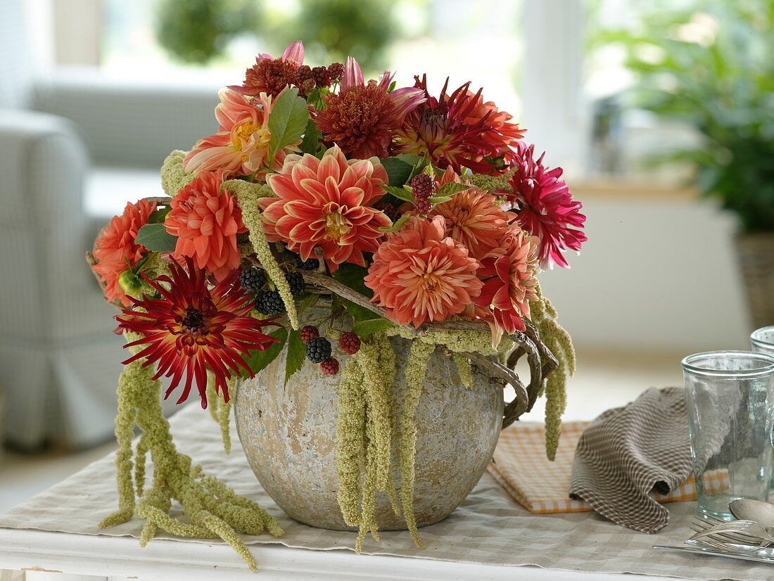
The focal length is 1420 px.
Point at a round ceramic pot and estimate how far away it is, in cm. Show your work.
Location: (311, 439)
Endpoints: (241, 439), (497, 437)
Apparent size = sqrt((497 - 241)^2 + (439 - 437)^2) = 256 px
Actual size: about 21.3 cm
Depth = focal length * actual size / apparent size = 1420 * 21.3 / 256 = 118.1 cm
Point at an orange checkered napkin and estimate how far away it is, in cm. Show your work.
Location: (556, 475)
Endpoints: (493, 458), (725, 487)
Apparent size = sqrt((725 - 493)^2 + (487 - 458)^2) = 234 px
Actual size: about 22.7 cm
Depth = focal length * actual size / apparent size = 1420 * 22.7 / 234 = 137.8 cm
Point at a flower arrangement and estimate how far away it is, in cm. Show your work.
Location: (343, 250)
Endpoints: (118, 417), (533, 146)
Apparent size = sqrt((533 - 118)^2 + (417 - 146)^2) = 496 px
Actual size: about 39.6 cm
Depth = focal length * actual size / apparent size = 1420 * 39.6 / 496 = 113.4 cm
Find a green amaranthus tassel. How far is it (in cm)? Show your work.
Location: (174, 474)
Endpoints: (125, 335), (253, 570)
Apparent size = sqrt((253 - 125)^2 + (570 - 335)^2) = 268 px
Actual size: about 23.4 cm
Depth = focal length * actual size / apparent size = 1420 * 23.4 / 268 = 124.0 cm
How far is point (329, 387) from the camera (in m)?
1.158
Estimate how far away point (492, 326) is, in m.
1.098
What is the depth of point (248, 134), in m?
1.151
